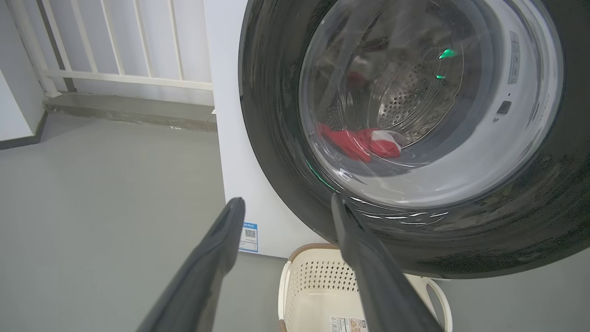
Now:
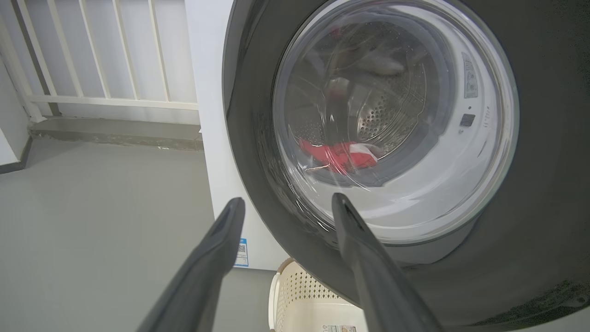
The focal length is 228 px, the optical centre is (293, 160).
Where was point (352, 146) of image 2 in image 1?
[374, 133]
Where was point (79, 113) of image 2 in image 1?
[93, 89]
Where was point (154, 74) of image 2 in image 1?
[168, 51]
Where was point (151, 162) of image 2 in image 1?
[164, 141]
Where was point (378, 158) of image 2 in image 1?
[402, 147]
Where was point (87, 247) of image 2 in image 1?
[98, 223]
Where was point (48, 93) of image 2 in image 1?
[63, 68]
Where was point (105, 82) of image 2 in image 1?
[119, 58]
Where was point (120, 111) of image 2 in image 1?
[133, 89]
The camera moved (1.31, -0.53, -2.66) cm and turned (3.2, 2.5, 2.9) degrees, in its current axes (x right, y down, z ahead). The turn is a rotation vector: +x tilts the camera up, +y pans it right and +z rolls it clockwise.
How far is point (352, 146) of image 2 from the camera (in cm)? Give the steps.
In image 1: (374, 133)
Lens distortion: small
Corrected for the turn = (374, 133) rotated by (-3.2, -2.5, -2.9) degrees = (361, 142)
Shift in x = 361 - 352 = 9 px, too small to triangulate
Estimated depth ≈ 47.7 cm
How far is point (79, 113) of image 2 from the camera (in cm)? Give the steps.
In image 1: (93, 89)
Lens distortion: too large to triangulate
Estimated depth ≈ 113.0 cm
